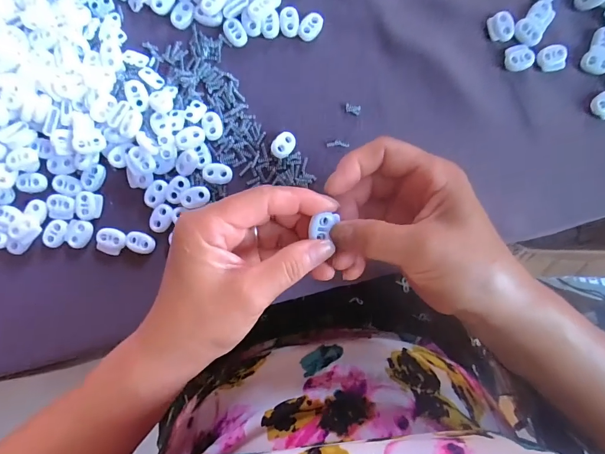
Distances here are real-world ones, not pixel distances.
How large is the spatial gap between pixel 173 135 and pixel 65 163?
88 mm

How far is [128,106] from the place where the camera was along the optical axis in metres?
0.284

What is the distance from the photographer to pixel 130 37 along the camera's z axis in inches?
11.76

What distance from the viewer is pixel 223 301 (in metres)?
0.194

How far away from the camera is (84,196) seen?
290 millimetres

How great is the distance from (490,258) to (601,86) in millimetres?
215

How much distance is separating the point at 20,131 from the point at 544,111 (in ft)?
1.369

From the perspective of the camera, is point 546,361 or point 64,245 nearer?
point 546,361

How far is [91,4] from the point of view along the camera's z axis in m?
0.299

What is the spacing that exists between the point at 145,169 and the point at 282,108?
115 mm

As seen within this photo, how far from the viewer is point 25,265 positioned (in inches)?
11.52

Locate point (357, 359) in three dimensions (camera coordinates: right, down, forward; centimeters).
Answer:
(4.2, 10.1, 27.2)

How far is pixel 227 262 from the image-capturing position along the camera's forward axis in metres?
0.203

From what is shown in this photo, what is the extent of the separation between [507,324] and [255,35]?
10.77 inches

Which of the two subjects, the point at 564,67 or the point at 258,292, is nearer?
the point at 258,292

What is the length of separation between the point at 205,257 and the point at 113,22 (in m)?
0.230

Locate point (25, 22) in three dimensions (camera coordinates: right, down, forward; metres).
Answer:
(-0.211, -0.156, 0.289)

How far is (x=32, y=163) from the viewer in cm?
29.3

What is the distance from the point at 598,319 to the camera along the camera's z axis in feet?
1.958

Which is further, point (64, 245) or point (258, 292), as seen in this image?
point (64, 245)

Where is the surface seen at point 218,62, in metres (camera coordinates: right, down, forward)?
(-0.067, -0.131, 0.294)
